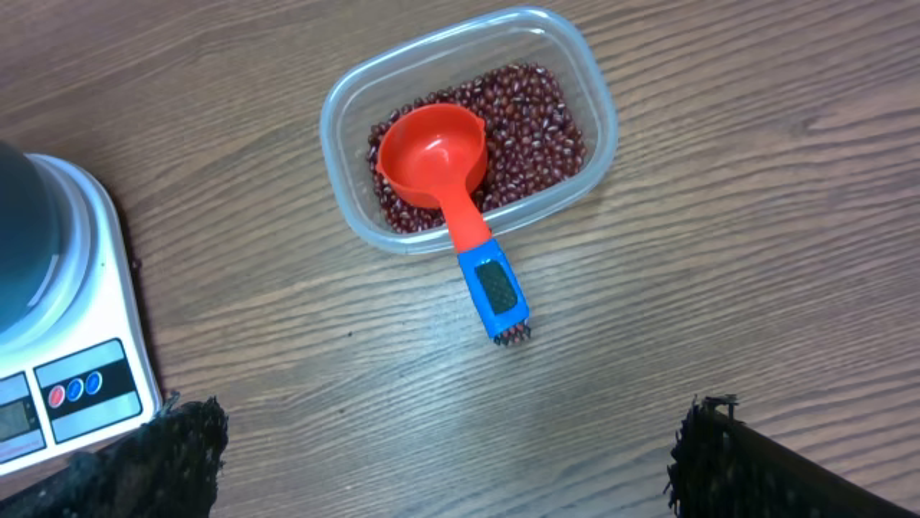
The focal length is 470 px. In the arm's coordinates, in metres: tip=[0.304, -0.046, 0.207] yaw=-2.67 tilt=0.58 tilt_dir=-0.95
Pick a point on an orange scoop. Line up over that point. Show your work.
Orange scoop: pixel (433, 156)
Spot straight below the gripper: (488, 357)
Gap right in the image ≈ -0.034 m
Gap up in the image ≈ 0.127 m
Image right, in the arm's axes = (cos(yaw), sin(yaw)) = (cos(-2.67), sin(-2.67)) = (-0.891, -0.454)
Image up, in the arm's axes = (-sin(yaw), cos(yaw)) = (0.454, -0.891)
Move = gap right · image right + gap up · image up = -0.034 · (-0.891, -0.454) + 0.127 · (0.454, -0.891) = (0.088, -0.098) m
New position = tip + move = (0.304, -0.046) + (0.088, -0.098) = (0.392, -0.144) m
Distance to move = √(0.088² + (-0.098)²) = 0.132 m
Lined up before the move (within 0.02 m)? 0.132 ≥ 0.02, so no
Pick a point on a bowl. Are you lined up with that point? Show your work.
Bowl: pixel (522, 33)
Spot straight below the gripper: (488, 357)
Gap right in the image ≈ 0.021 m
Gap up in the image ≈ 0.189 m
Image right, in the arm's axes = (cos(yaw), sin(yaw)) = (cos(-2.67), sin(-2.67)) = (-0.891, -0.454)
Image up, in the arm's axes = (-sin(yaw), cos(yaw)) = (0.454, -0.891)
Move = gap right · image right + gap up · image up = 0.021 · (-0.891, -0.454) + 0.189 · (0.454, -0.891) = (0.067, -0.178) m
New position = tip + move = (0.304, -0.046) + (0.067, -0.178) = (0.371, -0.224) m
Distance to move = √(0.067² + (-0.178)²) = 0.190 m
Lined up (within 0.02 m)? 0.190 ≥ 0.02, so no
